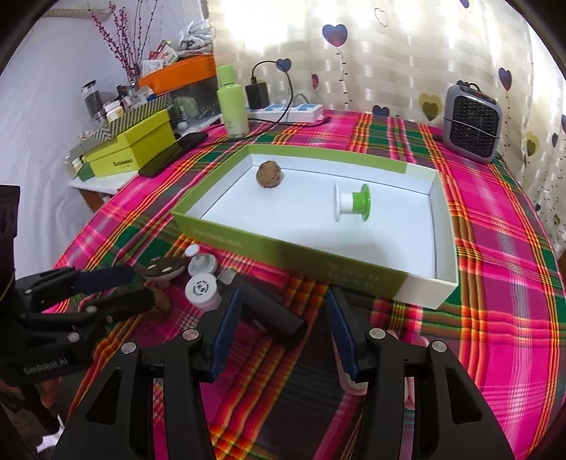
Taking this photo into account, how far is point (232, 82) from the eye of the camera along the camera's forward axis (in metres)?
0.320

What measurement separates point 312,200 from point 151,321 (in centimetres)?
19.2

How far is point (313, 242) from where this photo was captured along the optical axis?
184mm

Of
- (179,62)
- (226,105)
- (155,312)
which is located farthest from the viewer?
(179,62)

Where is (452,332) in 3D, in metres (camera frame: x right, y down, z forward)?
(0.122, 0.067, 0.108)

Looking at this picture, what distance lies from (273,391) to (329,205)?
0.564ft

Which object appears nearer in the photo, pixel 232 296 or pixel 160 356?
pixel 160 356

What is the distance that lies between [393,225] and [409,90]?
0.446 metres

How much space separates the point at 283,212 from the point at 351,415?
183 mm

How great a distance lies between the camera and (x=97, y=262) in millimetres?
211

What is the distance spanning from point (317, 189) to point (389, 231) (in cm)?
9.2

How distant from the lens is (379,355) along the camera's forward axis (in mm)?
64

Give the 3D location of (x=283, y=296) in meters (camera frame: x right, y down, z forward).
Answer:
(0.002, 0.042, 0.155)

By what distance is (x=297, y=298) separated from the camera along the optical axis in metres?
0.152

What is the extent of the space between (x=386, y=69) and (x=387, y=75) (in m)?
0.015

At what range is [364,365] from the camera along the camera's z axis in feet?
0.212

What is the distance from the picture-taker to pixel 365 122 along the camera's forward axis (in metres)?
0.387

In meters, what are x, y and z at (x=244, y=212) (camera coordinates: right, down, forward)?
(-0.038, -0.027, 0.224)

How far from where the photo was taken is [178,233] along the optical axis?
0.719ft

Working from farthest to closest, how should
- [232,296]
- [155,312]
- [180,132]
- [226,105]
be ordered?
[180,132]
[226,105]
[155,312]
[232,296]

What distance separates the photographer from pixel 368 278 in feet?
0.428

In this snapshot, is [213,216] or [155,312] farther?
[213,216]
